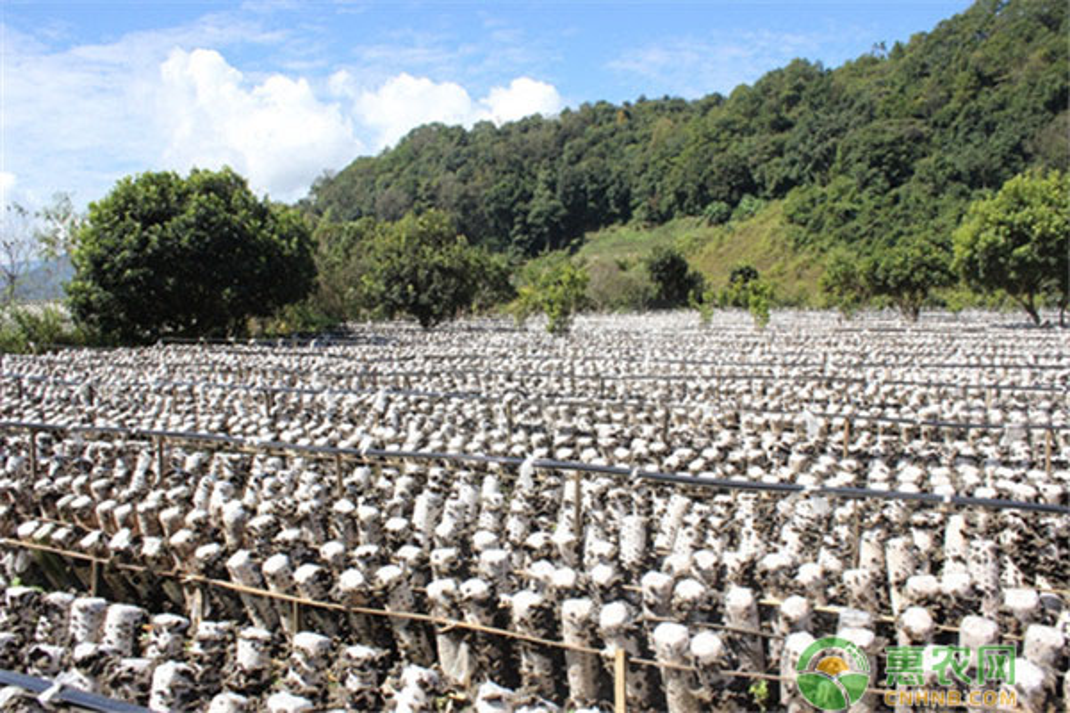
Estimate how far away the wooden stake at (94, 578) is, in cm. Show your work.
Edge pixels: (95, 560), (93, 596)
Real size ≈ 27.2 cm
Size in pixels = √((95 - 93)² + (596 - 560)²) = 36 px
Focal length ≈ 740 px
Distance = focal length × real size / size in pixels = 740 × 27.2 / 36 = 559.1 cm
